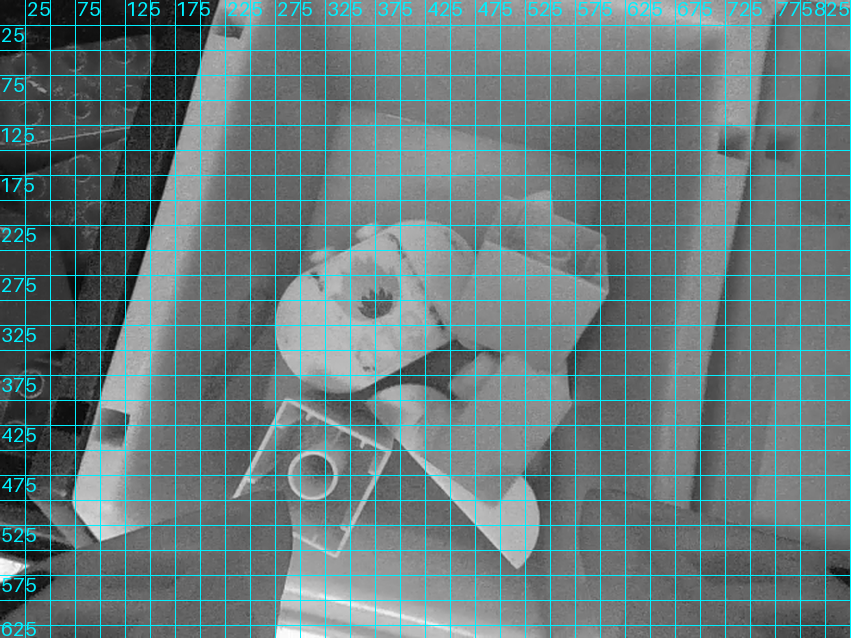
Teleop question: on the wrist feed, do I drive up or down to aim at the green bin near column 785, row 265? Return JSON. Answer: {"answer": "up"}
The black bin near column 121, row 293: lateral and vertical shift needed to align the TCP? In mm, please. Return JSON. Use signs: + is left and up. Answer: {"left_mm": 65, "up_mm": 31}
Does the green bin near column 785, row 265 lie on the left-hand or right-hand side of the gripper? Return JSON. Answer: {"answer": "right"}
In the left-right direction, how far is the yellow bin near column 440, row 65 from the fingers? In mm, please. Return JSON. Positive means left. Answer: {"left_mm": -2}
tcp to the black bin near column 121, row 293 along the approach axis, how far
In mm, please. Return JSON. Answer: {"answer_mm": 30}
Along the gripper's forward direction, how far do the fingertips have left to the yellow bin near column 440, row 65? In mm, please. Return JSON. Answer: {"answer_mm": 99}
